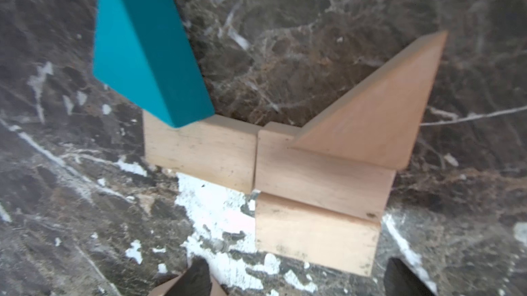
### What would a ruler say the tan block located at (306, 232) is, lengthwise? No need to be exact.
~2 in.

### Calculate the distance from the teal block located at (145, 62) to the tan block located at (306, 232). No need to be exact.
~4 in.

